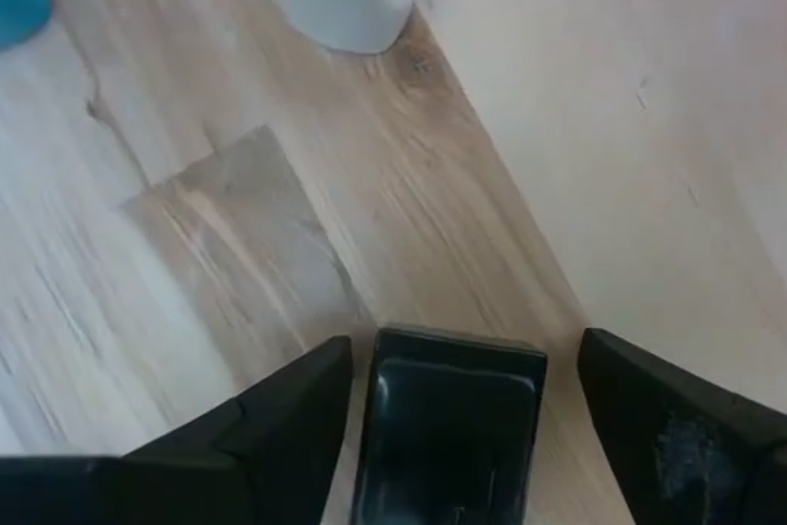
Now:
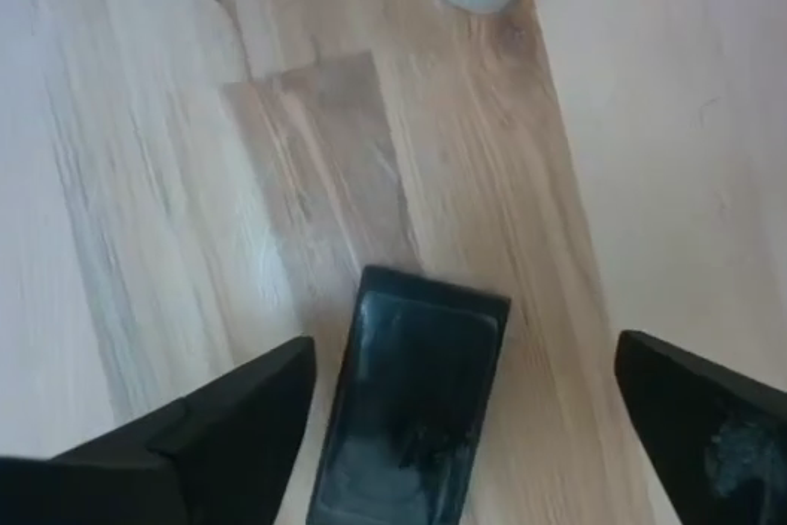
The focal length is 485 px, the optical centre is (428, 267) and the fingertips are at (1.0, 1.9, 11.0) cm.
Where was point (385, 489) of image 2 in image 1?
out of view
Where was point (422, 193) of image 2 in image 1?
[362, 261]
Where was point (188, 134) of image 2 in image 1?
[99, 267]
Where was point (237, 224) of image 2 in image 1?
[176, 350]
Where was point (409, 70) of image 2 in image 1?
[314, 135]
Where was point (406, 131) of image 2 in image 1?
[328, 201]
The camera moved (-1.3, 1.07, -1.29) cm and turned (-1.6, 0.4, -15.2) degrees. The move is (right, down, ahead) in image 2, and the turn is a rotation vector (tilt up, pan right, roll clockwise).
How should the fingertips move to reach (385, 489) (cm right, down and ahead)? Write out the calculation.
Same point in image 1: out of view, so can't triangulate
Estimated depth: about 11.3 cm
Right of the camera = (x - centre x) * depth / focal length = (385 - 428) * 11.3 / 485 = -1.0 cm
Down from the camera = (y - centre y) * depth / focal length = (489 - 267) * 11.3 / 485 = 5.2 cm
Offset = (right, down, depth) - fingertips = (-1.0, 5.2, 11.3) - (1.0, 1.9, 11.0) = (-2.0, 3.3, 0.3) cm
If I closed now, would that point be between the fingertips? no
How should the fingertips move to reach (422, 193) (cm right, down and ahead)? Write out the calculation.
Same point in image 1: (362, 261)
Lens distortion: small
With the camera's turn undone = (362, 261) rotated by (1.6, -0.4, 15.2) degrees = (364, 230)
Disparity in x = 364 - 422 = -58 px
Pixels from centre = 364 - 428 = -64 px
Depth = (focal length * move right - pixels from centre * move ahead) / disparity = (485 * (-1.3) - (-64) * (-1.29)) / (-58) = (-630.5 - 82.56) / (-58) = -713.06 / (-58) = 12.3 cm
Right of the camera = (x - centre x) * depth / focal length = (422 - 428) * 12.3 / 485 = -0.2 cm
Down from the camera = (y - centre y) * depth / focal length = (193 - 267) * 12.3 / 485 = -1.9 cm
Offset = (right, down, depth) - fingertips = (-0.2, -1.9, 12.3) - (1.0, 1.9, 11.0) = (-1.2, -3.8, 1.3) cm
If I closed now, would that point be between the fingertips? no
